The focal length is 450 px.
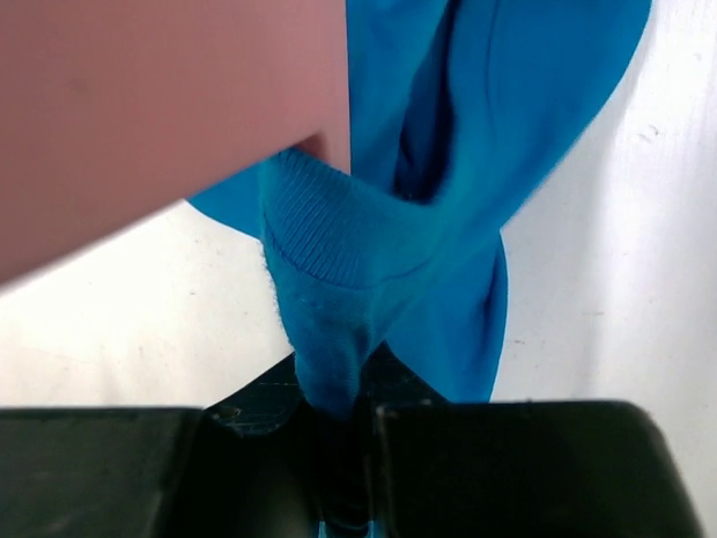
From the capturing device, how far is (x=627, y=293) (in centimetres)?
21.7

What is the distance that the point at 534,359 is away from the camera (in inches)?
9.54

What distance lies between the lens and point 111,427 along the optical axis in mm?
33

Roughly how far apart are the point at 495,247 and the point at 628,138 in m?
0.075

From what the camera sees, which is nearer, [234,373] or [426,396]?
[426,396]

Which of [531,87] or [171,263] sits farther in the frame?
[171,263]

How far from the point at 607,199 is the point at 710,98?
0.054 meters

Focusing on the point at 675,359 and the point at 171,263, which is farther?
the point at 171,263

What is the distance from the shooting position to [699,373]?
21.4cm

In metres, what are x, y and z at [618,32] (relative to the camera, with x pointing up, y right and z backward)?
(0.097, 0.107, -0.185)

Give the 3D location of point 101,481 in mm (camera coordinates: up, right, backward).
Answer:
(-15, -18, -31)

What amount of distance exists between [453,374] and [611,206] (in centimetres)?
11.3

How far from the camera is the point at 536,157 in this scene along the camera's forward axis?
0.206m

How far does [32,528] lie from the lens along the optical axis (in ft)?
0.095

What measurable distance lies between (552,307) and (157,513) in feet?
0.760

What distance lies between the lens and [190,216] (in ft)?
0.998

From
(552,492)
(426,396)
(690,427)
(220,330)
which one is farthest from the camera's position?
(220,330)

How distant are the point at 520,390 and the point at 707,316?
0.314 feet

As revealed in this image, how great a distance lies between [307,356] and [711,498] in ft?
0.839

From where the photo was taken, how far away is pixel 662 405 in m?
0.224

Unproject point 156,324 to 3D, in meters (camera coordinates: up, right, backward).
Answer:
(-0.042, -0.153, -0.343)

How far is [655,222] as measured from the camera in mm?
205

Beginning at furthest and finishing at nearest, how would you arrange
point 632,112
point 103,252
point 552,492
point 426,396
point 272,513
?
1. point 103,252
2. point 632,112
3. point 426,396
4. point 272,513
5. point 552,492
